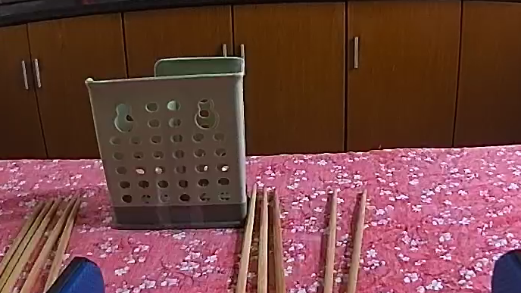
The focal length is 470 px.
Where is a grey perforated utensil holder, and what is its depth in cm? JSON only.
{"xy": [171, 129], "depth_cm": 37.6}
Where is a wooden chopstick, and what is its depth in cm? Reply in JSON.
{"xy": [360, 214], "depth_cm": 41.8}
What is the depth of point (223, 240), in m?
0.388
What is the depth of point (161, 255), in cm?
36.5
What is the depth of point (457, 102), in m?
1.647
